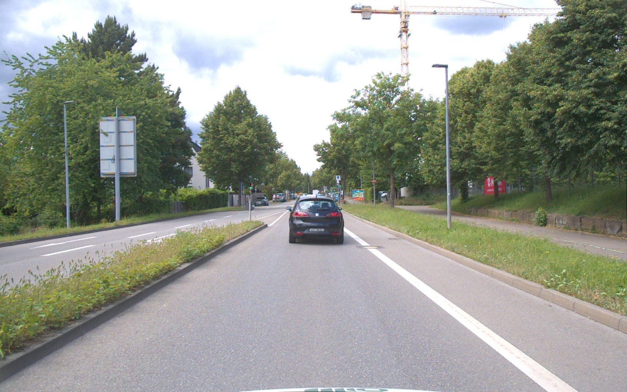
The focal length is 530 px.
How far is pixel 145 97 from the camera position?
36.4 m

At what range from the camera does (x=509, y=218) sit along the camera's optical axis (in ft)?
108

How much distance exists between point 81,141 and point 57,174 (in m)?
2.55

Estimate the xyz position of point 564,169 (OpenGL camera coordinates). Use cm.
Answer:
(1050, 95, -2249)

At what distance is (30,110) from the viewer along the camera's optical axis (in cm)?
3725

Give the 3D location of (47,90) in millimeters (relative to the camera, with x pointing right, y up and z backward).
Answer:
(-18908, 6800, -36705)

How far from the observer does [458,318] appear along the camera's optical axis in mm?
6694

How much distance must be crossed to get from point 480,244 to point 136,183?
91.1 ft

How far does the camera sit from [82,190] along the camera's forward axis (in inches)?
1331

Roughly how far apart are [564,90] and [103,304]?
19038 mm

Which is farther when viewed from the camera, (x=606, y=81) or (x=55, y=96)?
(x=55, y=96)

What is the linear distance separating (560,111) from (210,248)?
47.9ft

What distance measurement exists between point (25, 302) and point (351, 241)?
12.7 m

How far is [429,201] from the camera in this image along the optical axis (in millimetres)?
63501

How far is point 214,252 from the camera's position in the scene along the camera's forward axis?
1277 cm

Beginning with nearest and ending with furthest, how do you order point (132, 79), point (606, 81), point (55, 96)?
point (606, 81) → point (55, 96) → point (132, 79)

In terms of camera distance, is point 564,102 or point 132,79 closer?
point 564,102

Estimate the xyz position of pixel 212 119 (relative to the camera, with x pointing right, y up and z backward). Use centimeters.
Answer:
(-1166, 767, -5785)

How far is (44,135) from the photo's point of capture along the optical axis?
34.5 metres

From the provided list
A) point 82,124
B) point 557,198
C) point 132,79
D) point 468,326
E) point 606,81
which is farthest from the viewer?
point 132,79

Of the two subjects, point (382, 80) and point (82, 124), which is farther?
point (382, 80)

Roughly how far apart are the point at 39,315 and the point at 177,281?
3.82 meters

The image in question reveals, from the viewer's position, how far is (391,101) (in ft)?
146
